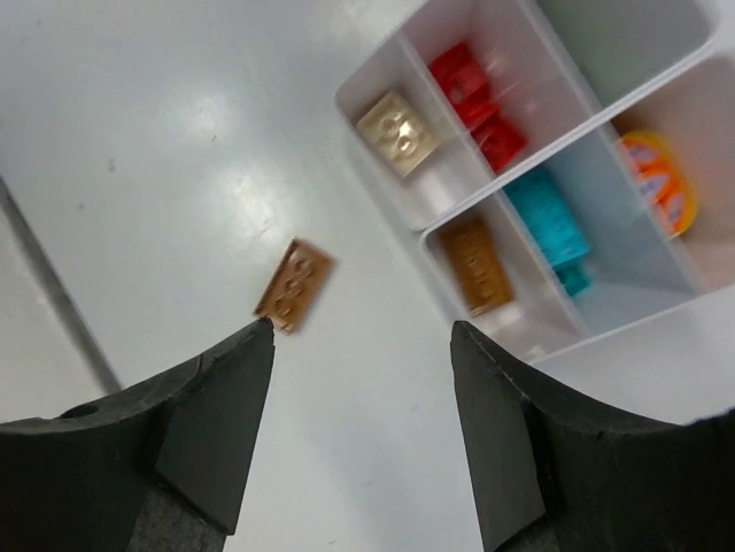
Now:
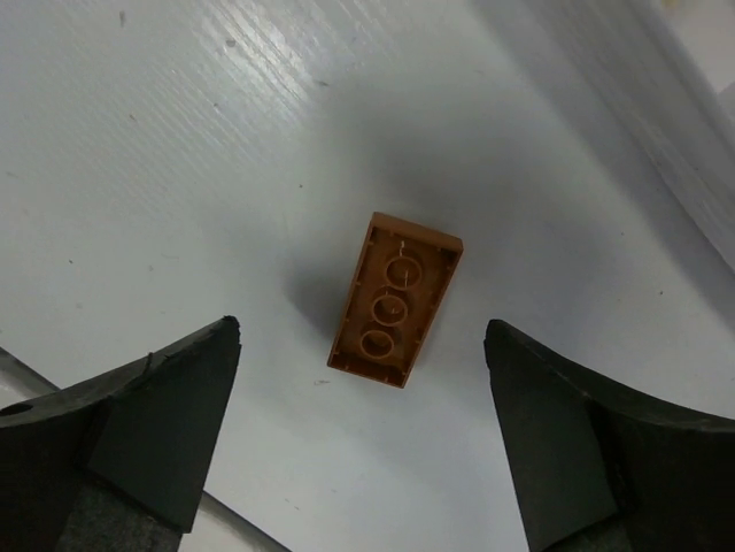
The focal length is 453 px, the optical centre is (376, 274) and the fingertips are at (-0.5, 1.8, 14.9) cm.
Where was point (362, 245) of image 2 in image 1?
[285, 250]
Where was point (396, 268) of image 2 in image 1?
[300, 264]
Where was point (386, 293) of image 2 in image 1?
[293, 277]
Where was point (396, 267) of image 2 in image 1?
[301, 264]
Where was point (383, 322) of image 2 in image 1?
[288, 293]
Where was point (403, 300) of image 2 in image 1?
[301, 282]
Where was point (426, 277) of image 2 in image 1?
[315, 272]
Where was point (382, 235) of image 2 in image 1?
[298, 247]
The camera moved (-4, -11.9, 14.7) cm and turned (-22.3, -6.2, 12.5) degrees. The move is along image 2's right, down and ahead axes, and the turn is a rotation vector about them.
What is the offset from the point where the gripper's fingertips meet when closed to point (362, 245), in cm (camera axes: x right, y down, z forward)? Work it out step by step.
Same point in image 1: (285, 250)
Lens distortion: small
With the camera's turn undone = (285, 250) rotated by (22.3, 6.2, -12.5) degrees = (306, 81)
Shift in y = 81 - 245 = -164 px
Pixels from centre = 81 - 274 = -193 px
Depth = (focal length * move down - pixels from centre * move ahead) / shift = (453 * (-11.9) - (-193) * 14.7) / (-164) = (-5390.7 - (-2837.1)) / (-164) = -2553.6 / (-164) = 15.6 cm
Right of the camera = (x - centre x) * depth / focal length = (362 - 376) * 15.6 / 453 = -0.5 cm
Down from the camera = (y - centre y) * depth / focal length = (245 - 274) * 15.6 / 453 = -1.0 cm
From the fingertips = (right, down, depth) - fingertips = (-0.5, -1.0, 15.6) - (-0.5, 1.8, 14.9) = (0.0, -2.8, 0.7) cm
Would closing now pinch that exact spot? no
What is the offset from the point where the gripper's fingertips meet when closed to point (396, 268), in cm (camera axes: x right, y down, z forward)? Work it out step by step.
Same point in image 1: (300, 264)
Lens distortion: small
With the camera's turn undone = (300, 264) rotated by (22.3, 6.2, -12.5) degrees = (325, 92)
Shift in y = 92 - 268 = -176 px
Pixels from centre = 92 - 274 = -182 px
Depth = (focal length * move down - pixels from centre * move ahead) / shift = (453 * (-11.9) - (-182) * 14.7) / (-176) = (-5390.7 - (-2675.4)) / (-176) = -2715.3 / (-176) = 15.4 cm
Right of the camera = (x - centre x) * depth / focal length = (396 - 376) * 15.4 / 453 = 0.7 cm
Down from the camera = (y - centre y) * depth / focal length = (268 - 274) * 15.4 / 453 = -0.2 cm
From the fingertips = (right, down, depth) - fingertips = (0.7, -0.2, 15.4) - (-0.5, 1.8, 14.9) = (1.2, -2.0, 0.5) cm
Would closing now pinch that exact spot? no
